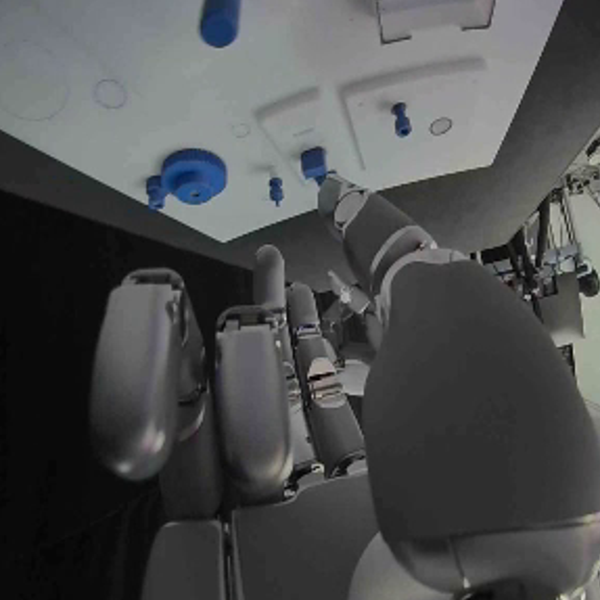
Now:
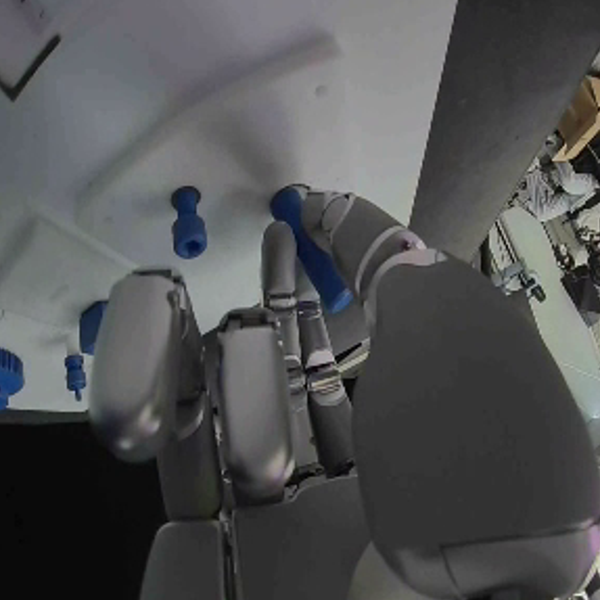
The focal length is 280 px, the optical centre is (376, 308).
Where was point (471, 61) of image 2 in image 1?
[547, 79]
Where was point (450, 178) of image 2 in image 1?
[525, 141]
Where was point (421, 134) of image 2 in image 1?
[513, 111]
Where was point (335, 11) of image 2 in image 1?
[489, 51]
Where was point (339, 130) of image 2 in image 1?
[475, 99]
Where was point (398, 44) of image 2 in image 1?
[511, 68]
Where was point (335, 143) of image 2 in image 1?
[471, 105]
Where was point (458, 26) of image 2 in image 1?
[542, 63]
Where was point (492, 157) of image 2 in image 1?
[555, 135]
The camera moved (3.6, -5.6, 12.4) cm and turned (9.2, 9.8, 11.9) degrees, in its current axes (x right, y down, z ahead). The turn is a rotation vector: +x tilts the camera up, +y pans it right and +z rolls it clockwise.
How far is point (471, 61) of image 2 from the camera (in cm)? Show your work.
In image 1: (547, 79)
Lens distortion: too large to triangulate
Depth ~ 11.5 cm
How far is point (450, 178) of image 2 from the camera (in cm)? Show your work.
In image 1: (525, 141)
Lens distortion: too large to triangulate
Depth ~ 21.2 cm
